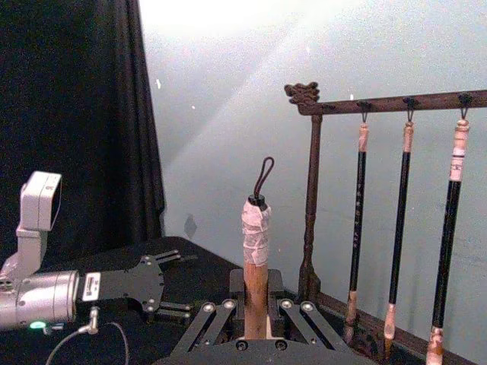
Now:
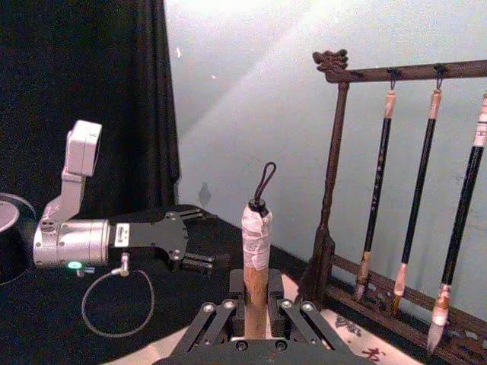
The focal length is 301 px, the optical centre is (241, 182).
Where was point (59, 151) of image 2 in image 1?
hidden
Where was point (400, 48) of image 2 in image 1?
[371, 80]
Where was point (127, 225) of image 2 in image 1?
[98, 274]
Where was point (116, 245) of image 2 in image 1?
[84, 299]
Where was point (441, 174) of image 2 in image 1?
[421, 206]
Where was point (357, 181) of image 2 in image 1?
[338, 213]
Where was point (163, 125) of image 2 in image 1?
[146, 156]
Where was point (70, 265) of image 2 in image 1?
[32, 325]
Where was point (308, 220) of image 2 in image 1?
[293, 253]
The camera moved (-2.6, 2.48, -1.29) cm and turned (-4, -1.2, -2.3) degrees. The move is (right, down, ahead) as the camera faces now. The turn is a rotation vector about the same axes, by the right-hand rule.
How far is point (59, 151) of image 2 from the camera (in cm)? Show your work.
Match in image 1: hidden, so can't triangulate
Estimated depth ≈ 80.1 cm
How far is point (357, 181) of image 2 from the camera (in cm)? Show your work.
Match in image 1: (338, 213)
Lens distortion: small
Without the rotation = (338, 213) rotated by (4, 1.2, 2.3) degrees = (344, 196)
Shift in y = 196 − 181 = 15 px
Pixels from centre = 196 − 182 = 14 px
Depth = (focal length × move down − pixels from centre × move ahead) ÷ shift = (301 × 2.48 − 14 × (-1.29)) ÷ 15 = (746.48 − (-18.06)) ÷ 15 = 764.54 ÷ 15 = 51.0 cm
